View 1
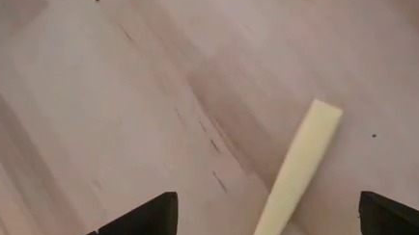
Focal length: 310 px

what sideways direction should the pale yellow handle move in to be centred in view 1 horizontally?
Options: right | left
left

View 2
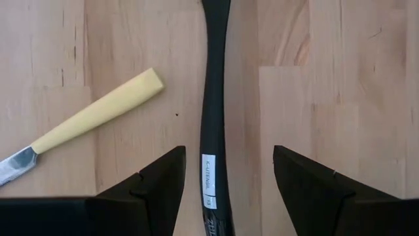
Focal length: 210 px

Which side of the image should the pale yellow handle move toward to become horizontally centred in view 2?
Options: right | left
right

